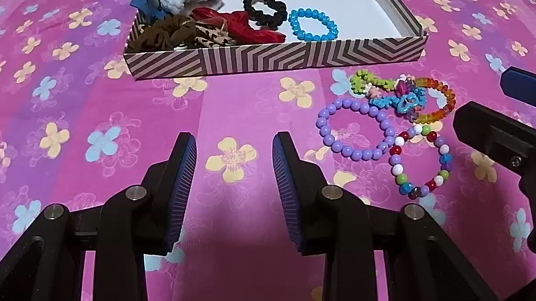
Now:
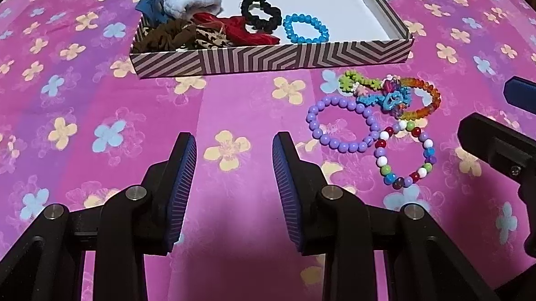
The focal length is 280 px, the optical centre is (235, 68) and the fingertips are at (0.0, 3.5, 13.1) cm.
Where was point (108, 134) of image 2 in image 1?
[102, 141]
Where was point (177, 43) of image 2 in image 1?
[175, 41]
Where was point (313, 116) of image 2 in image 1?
[323, 121]
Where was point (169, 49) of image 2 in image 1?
[167, 48]
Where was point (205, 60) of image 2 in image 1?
[206, 60]
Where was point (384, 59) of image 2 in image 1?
[396, 57]
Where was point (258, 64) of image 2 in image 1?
[263, 64]
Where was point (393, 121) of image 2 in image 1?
[408, 125]
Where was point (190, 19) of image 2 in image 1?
[189, 15]
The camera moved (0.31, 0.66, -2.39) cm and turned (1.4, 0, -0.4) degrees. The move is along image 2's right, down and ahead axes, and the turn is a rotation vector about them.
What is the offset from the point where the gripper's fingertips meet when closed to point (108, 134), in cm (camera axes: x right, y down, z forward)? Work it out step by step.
Same point in image 1: (102, 141)
Lens distortion: too large to triangulate
Estimated depth ~ 25.8 cm
Right of the camera ~ -12.9 cm
Down from the camera ~ 6.7 cm
Offset = (right, down, depth) - fingertips = (-12.9, 6.7, 25.8) - (0.0, 3.5, 13.1) = (-12.9, 3.2, 12.7) cm
Between the fingers? no
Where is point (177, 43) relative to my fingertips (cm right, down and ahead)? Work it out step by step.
Same point in image 1: (175, 41)
Lens distortion: small
Without the rotation = (175, 41) rotated by (-1.4, 0, 0.4) degrees = (175, 47)
Parallax in y = 47 - 43 = 4 px, too small to triangulate
Estimated depth ~ 30.7 cm
Right of the camera ~ -6.5 cm
Down from the camera ~ -2.8 cm
Offset = (right, down, depth) - fingertips = (-6.5, -2.8, 30.7) - (0.0, 3.5, 13.1) = (-6.5, -6.3, 17.6) cm
Between the fingers? no
